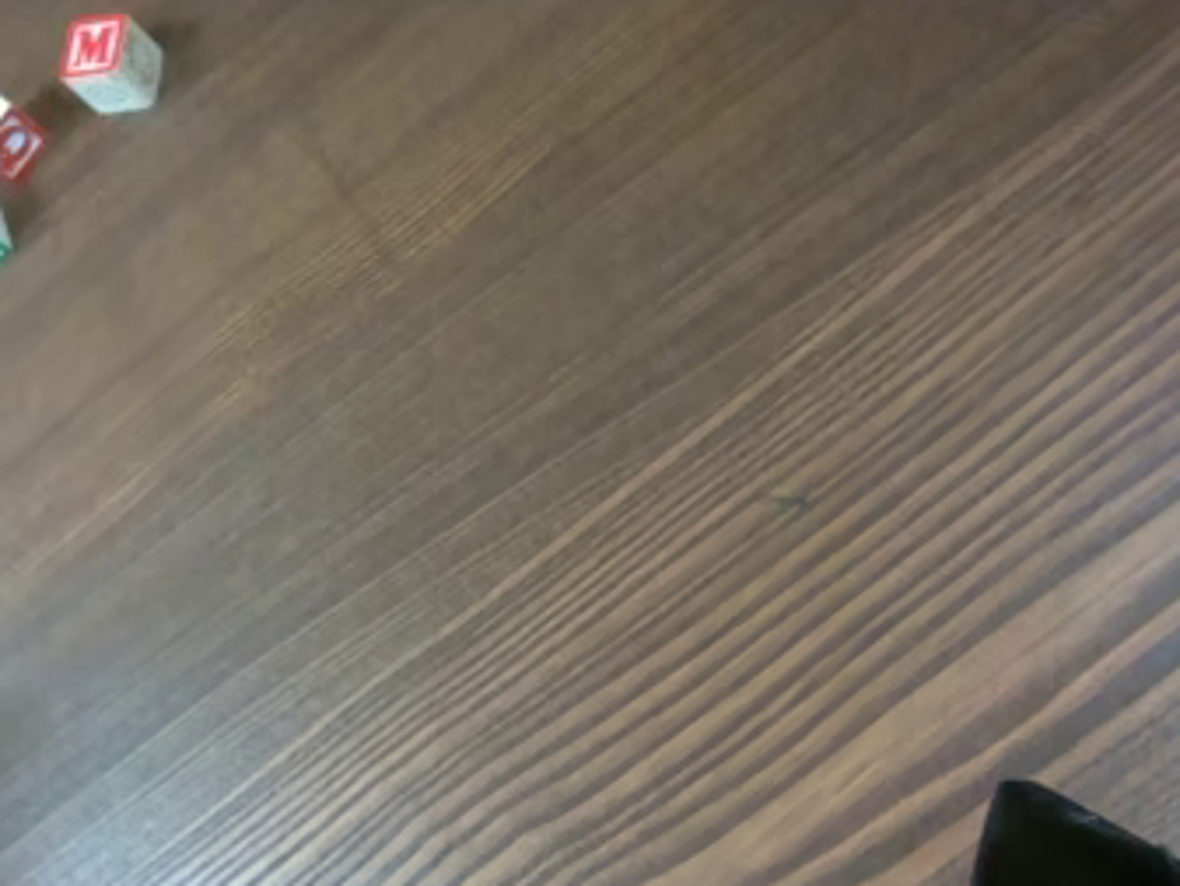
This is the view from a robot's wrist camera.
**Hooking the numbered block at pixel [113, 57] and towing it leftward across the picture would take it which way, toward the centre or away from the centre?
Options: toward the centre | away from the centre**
away from the centre

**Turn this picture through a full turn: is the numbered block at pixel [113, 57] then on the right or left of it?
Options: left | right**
left

